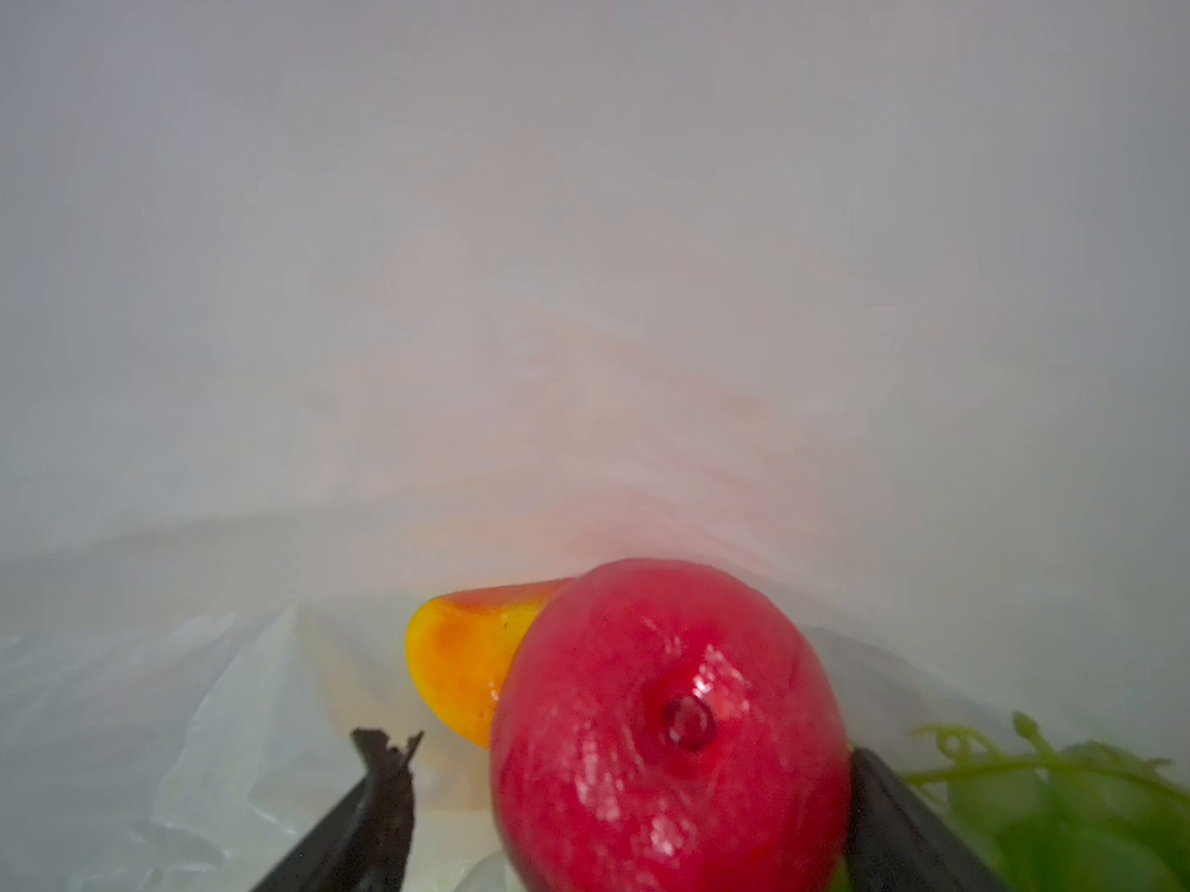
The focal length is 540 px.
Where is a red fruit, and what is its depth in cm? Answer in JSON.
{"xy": [669, 738], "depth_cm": 7.9}
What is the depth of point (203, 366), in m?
0.326
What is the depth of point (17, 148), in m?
0.298
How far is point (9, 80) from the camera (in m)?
0.291
